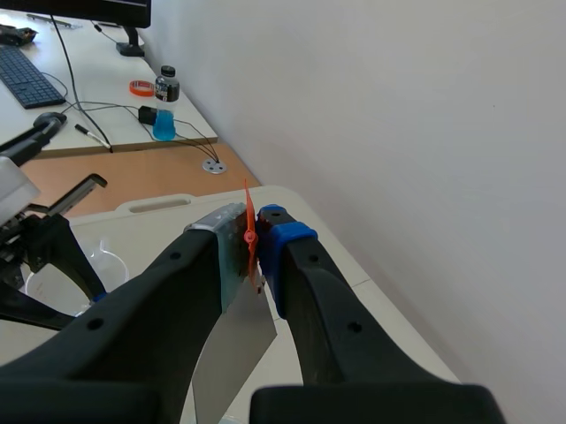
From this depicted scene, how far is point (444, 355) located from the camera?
26.25 inches

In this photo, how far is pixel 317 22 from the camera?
767 mm

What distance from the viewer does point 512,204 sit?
52.4cm

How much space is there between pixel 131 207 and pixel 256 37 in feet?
2.05

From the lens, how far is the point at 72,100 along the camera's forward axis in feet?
3.60

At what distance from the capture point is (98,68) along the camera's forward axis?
130.0 centimetres

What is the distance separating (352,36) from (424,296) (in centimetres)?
54.2

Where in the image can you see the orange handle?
(248, 222)

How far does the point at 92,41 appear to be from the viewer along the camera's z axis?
146.5 centimetres

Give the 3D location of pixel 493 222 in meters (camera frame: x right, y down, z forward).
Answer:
(0.329, 0.020, 0.551)

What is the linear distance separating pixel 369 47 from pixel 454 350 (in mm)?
606

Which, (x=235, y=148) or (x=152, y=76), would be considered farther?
(x=152, y=76)

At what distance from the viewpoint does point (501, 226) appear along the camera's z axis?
543mm

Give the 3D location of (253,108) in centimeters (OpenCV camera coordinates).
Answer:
(-10.3, -30.2, 102.6)

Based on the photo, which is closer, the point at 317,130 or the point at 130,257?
the point at 130,257

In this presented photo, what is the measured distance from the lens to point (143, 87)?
1.26 m

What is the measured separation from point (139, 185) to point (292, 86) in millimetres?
474

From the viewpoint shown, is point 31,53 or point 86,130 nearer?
point 86,130
